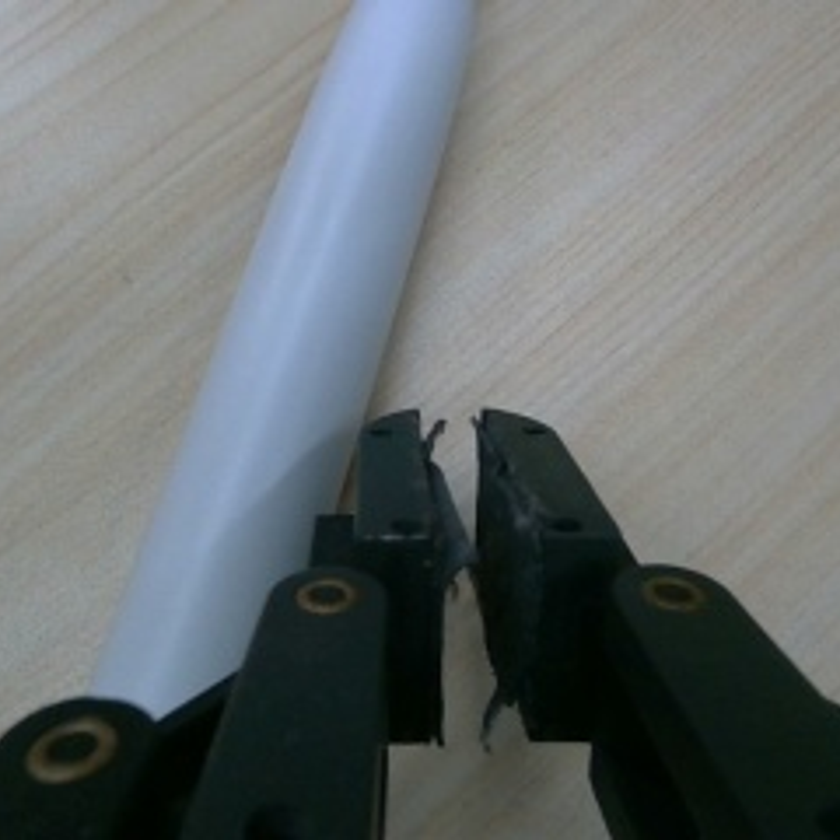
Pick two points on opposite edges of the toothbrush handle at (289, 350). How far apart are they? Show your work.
Physical size ≈ 2.5 cm
Opposite edges: (226, 327), (373, 381)
Size in pixels = √((373 − 226)² + (381 − 327)²) = 157 px
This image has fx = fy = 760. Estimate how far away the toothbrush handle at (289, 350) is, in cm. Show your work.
Depth = focal length × physical size / size in pixels = 760 × 2.5 / 157 = 12.1 cm
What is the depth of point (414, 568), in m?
0.074
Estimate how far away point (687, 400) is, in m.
0.127
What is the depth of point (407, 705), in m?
0.075
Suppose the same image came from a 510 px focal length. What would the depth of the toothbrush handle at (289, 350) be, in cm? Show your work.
Depth = focal length × physical size / size in pixels = 510 × 2.5 / 157 = 8.1 cm
